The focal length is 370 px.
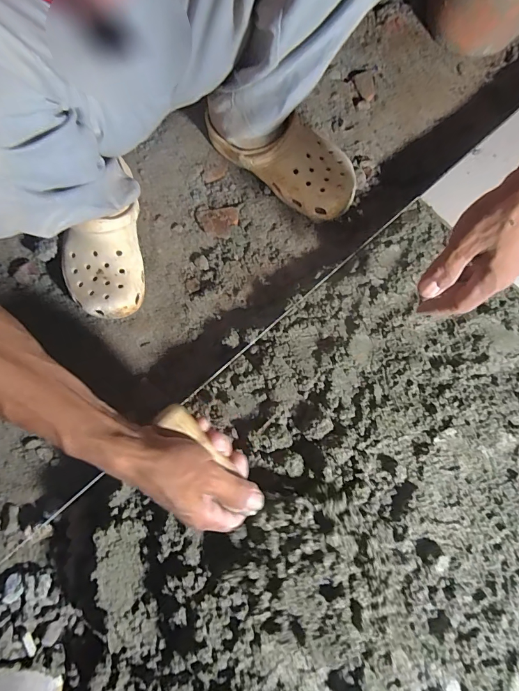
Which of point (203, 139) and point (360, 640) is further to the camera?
point (203, 139)

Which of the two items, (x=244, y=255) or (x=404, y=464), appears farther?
(x=244, y=255)

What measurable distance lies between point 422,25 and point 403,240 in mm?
414

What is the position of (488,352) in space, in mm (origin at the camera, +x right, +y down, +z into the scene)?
(288, 9, 464)

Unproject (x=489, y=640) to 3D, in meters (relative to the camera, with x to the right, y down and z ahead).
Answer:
(0.252, 0.325, 0.406)

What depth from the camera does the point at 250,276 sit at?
54.1 cm

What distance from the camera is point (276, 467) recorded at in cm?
42.4

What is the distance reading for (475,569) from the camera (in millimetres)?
421

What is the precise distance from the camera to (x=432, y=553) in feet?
1.356

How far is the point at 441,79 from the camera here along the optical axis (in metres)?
0.597

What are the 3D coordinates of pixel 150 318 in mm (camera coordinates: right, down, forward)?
(-159, -40, 538)

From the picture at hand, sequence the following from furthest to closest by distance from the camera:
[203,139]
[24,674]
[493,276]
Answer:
[203,139]
[24,674]
[493,276]

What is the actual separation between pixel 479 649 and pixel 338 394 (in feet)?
1.018

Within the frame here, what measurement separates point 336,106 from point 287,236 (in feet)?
0.772

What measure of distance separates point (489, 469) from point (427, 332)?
0.586 feet

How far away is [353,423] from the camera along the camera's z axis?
1.491ft

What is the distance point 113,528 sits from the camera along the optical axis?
42.1cm

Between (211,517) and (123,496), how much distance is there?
0.153 metres

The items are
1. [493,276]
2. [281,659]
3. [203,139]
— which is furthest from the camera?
[203,139]

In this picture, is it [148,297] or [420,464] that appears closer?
[420,464]

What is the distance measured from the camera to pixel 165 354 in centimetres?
53.2

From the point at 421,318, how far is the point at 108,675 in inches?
22.16

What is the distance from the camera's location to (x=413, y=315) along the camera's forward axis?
0.477m
